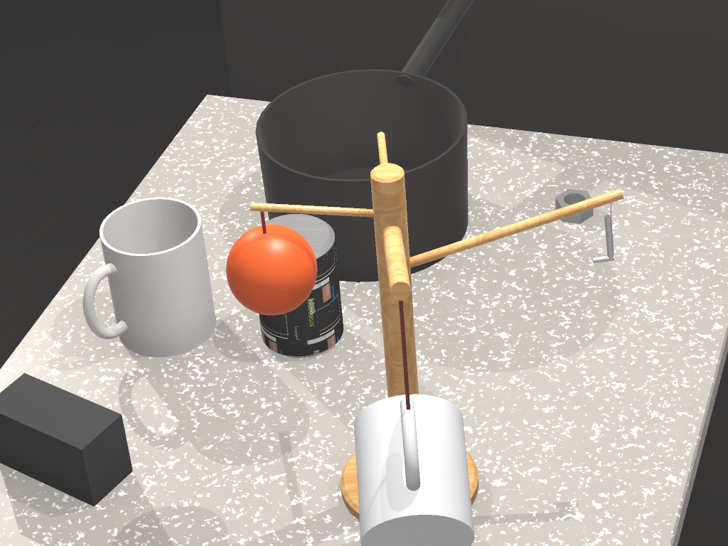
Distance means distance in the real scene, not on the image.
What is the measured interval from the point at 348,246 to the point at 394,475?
0.42 metres

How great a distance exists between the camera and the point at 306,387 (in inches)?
60.70

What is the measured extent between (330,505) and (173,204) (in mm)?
334

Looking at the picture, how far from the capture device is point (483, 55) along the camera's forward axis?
1919mm

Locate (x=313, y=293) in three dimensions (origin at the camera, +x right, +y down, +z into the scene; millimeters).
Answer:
(-43, 18, 1532)

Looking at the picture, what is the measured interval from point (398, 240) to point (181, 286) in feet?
1.20

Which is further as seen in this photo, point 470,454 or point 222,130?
point 222,130

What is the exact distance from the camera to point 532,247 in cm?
168.6

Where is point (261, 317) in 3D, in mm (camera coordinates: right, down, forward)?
(-90, 39, 1568)

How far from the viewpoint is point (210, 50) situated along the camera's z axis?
390.6 cm

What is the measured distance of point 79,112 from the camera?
3.73 metres

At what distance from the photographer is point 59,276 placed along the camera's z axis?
10.684 ft

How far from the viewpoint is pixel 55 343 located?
1616mm

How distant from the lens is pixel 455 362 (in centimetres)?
155.4

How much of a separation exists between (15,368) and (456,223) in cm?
43.0

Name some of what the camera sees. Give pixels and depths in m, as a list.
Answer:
- mug (413, 473): 1.229 m
- ball (271, 269): 1.262 m

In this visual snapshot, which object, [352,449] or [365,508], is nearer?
[365,508]

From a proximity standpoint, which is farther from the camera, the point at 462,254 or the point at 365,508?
the point at 462,254
